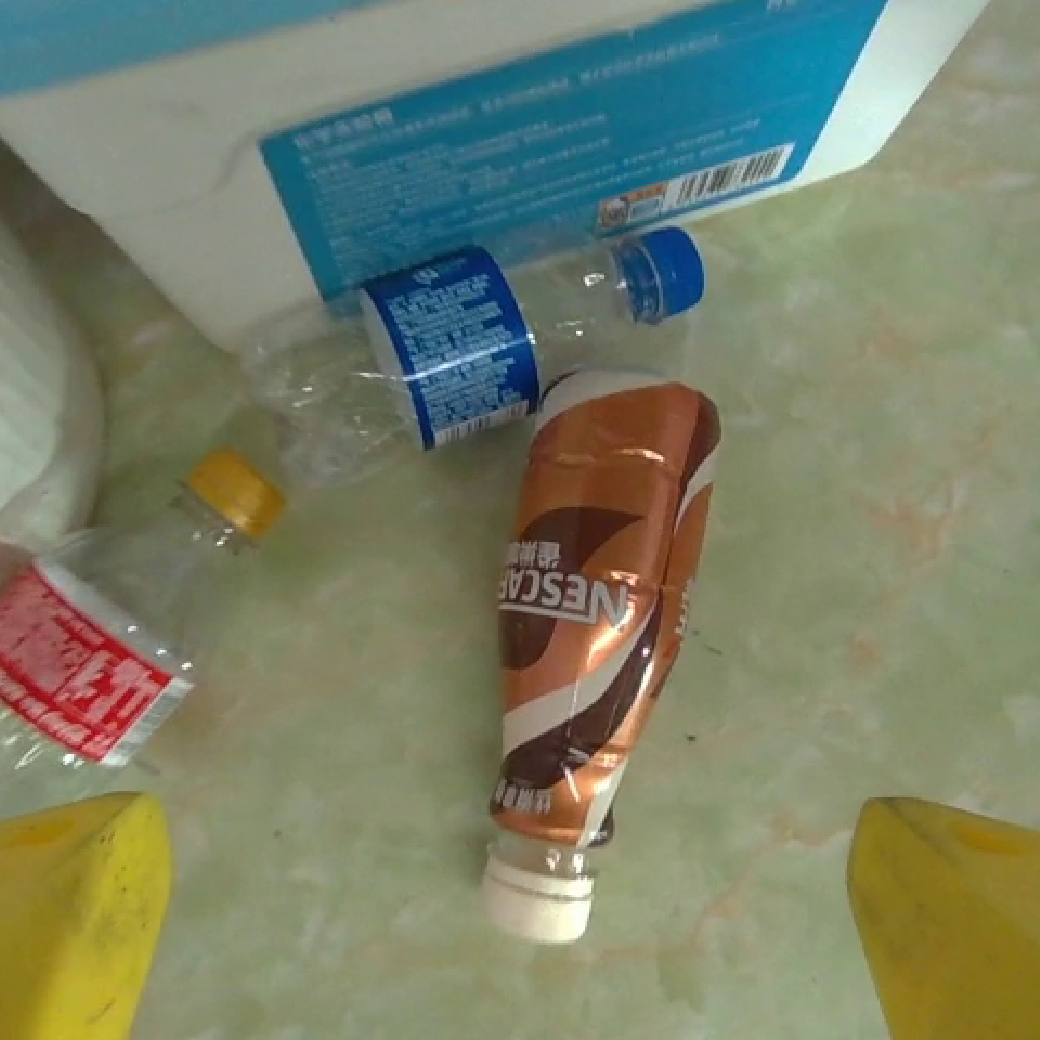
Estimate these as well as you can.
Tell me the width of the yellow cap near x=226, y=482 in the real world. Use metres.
The yellow cap near x=226, y=482: about 0.017 metres.

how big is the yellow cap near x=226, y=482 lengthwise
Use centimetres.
around 2.9 centimetres

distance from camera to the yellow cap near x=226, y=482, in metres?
Roughly 0.263 metres from the viewpoint.

